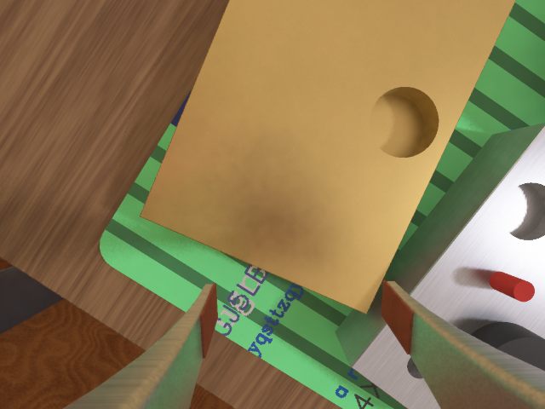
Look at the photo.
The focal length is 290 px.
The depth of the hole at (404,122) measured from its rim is 1.4cm.
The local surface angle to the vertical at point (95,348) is 0 deg.
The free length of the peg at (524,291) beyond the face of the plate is 1.4cm.
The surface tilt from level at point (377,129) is 0 deg.
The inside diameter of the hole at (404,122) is 3.5cm.
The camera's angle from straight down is 4 deg.
